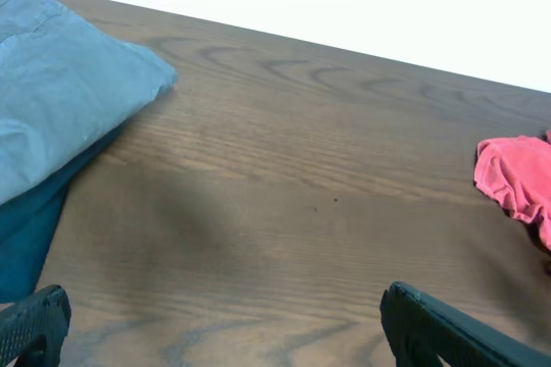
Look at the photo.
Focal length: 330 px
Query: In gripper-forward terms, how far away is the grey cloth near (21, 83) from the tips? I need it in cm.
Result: 25.1
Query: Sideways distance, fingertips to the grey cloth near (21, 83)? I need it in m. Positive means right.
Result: -0.194
